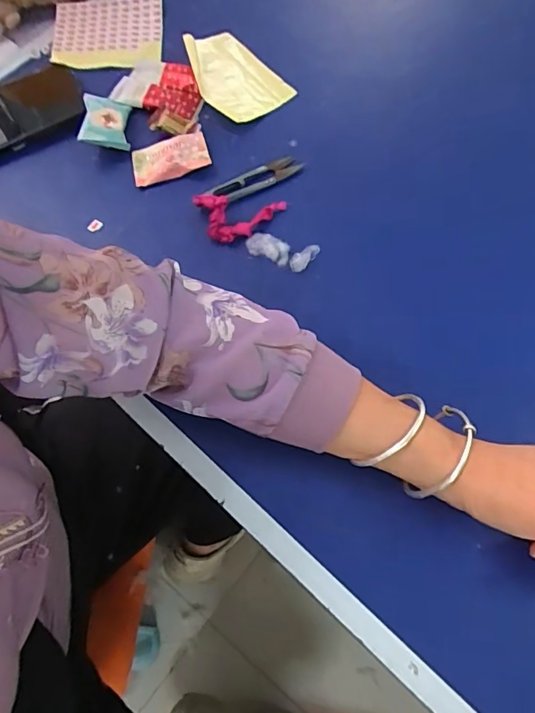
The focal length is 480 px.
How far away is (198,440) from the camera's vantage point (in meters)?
0.385

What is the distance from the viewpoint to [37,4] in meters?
0.557

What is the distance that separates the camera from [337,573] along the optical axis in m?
0.347

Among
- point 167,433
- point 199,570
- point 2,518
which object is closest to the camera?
point 2,518

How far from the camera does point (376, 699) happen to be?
771 millimetres

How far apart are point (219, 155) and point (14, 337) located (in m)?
0.291

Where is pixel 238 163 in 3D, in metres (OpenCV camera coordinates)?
(-0.028, -0.186, 0.467)

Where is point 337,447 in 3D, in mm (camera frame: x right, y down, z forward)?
(50, 65, 344)

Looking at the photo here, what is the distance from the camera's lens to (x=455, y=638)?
0.330 m

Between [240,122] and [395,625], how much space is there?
1.501ft

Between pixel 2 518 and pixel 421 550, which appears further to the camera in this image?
pixel 421 550

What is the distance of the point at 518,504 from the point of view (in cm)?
28.9

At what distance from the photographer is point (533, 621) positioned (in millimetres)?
330

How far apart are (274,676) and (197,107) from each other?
832 millimetres

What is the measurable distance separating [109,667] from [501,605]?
46.1 centimetres

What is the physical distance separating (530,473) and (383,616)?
0.462 feet

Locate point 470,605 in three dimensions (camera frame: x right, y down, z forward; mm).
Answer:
(141, 173, 336)

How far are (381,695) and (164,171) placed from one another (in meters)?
0.833

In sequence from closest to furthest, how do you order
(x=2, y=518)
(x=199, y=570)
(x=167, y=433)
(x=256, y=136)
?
(x=2, y=518), (x=167, y=433), (x=256, y=136), (x=199, y=570)

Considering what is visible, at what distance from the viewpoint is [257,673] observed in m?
0.793

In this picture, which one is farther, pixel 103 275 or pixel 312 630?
pixel 312 630

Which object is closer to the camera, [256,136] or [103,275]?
[103,275]

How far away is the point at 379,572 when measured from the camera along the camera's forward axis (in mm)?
345
